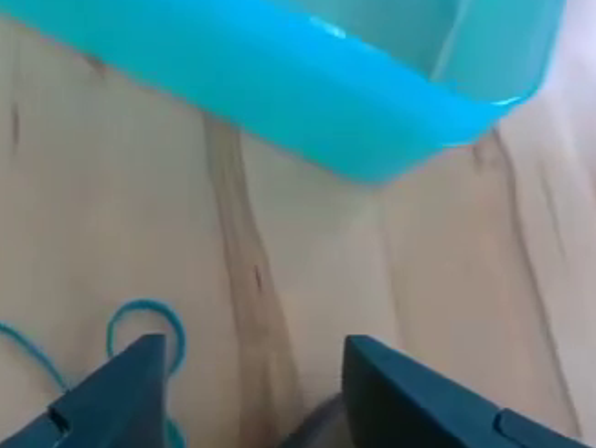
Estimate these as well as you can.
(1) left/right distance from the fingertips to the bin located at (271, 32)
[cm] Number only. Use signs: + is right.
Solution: 0.4
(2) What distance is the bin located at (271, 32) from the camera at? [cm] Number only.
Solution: 15.2
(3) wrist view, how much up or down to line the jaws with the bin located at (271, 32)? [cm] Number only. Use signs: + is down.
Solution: -5.8
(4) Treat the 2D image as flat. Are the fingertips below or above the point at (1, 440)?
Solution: above
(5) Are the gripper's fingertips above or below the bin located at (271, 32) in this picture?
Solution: below
